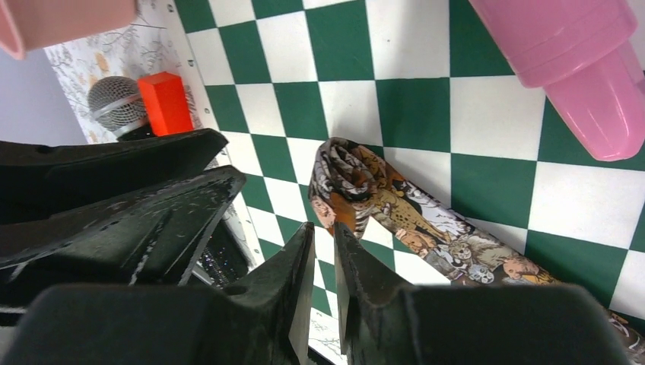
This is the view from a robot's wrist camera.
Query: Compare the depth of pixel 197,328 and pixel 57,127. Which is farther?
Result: Pixel 57,127.
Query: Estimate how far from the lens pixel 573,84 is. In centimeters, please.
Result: Approx. 9.9 cm.
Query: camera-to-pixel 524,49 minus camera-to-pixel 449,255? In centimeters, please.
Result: Approx. -7.9 cm.
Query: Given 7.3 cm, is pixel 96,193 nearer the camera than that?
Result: No.
